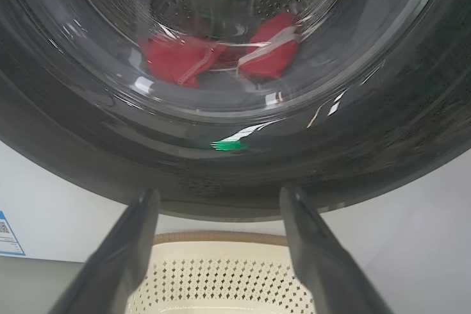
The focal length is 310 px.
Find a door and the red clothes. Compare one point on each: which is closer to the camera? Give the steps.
Door: pixel (1, 81), depth: about 23.7 cm
Red clothes: pixel (182, 57), depth: about 31.2 cm
Compare the depths: 23.7 < 31.2
Answer: door
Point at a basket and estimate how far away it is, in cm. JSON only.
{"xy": [220, 238], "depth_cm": 40.3}
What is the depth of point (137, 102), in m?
0.298
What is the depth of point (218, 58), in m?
0.319
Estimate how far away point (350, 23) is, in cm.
26.8
